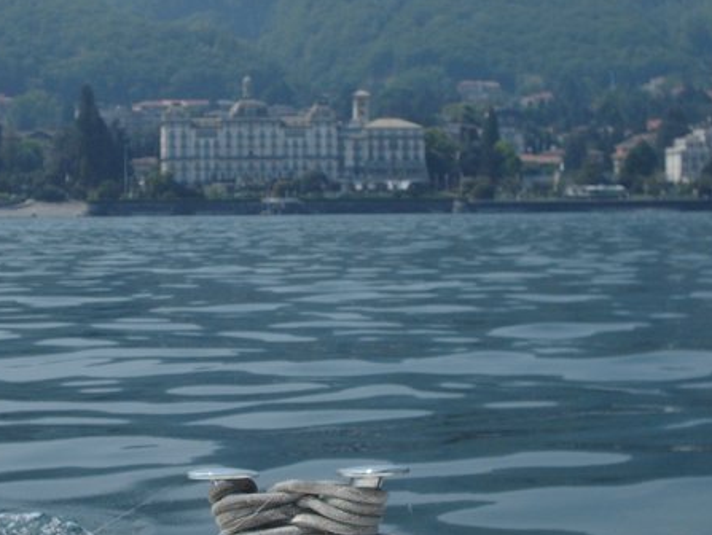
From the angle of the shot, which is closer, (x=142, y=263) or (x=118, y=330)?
(x=118, y=330)

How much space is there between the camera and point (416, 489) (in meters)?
12.1

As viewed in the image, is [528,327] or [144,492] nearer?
[144,492]

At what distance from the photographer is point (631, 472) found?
1272 centimetres

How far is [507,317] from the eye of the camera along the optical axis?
27.9 metres

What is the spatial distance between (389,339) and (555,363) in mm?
4078

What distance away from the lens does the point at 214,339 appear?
24.0m

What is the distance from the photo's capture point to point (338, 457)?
13.5 m

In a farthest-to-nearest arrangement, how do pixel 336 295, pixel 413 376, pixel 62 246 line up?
pixel 62 246 → pixel 336 295 → pixel 413 376

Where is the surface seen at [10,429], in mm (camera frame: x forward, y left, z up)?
(15076, 2846, -1334)

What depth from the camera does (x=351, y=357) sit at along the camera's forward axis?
70.4 feet

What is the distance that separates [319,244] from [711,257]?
2226cm

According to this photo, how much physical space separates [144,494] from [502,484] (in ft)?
7.67

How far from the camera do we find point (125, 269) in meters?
48.3

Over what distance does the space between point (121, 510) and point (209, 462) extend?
199 centimetres

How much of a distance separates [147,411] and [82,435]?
1578 millimetres

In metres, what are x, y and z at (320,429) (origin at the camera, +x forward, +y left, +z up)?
(15.20, 0.29, -1.33)

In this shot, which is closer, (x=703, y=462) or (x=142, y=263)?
(x=703, y=462)

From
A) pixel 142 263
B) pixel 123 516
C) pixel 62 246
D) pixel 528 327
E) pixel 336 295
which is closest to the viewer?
pixel 123 516

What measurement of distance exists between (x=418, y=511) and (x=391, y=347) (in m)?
11.5

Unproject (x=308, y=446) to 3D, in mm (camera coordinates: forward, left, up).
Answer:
(14232, 371, -1378)

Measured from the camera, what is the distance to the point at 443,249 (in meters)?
66.7

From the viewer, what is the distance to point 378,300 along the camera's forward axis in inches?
1296
